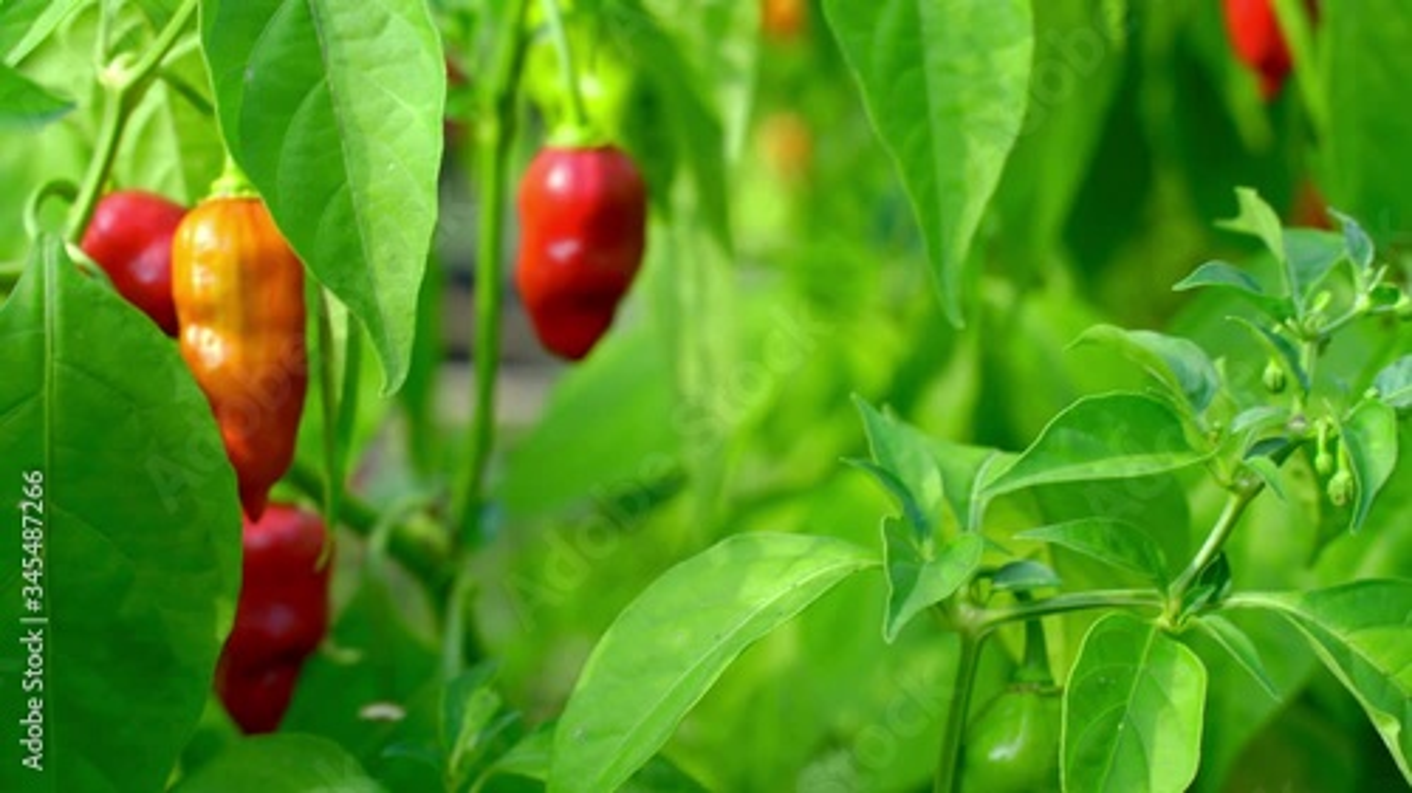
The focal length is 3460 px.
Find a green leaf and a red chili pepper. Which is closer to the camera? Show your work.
Green leaf: pixel (1102, 444), depth ≈ 54.3 cm
Red chili pepper: pixel (275, 616), depth ≈ 66.1 cm
Comparison: 54.3 < 66.1
Closer to the camera: green leaf
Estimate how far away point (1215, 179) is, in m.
0.906
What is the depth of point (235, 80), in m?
0.539
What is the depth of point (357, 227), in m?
0.531
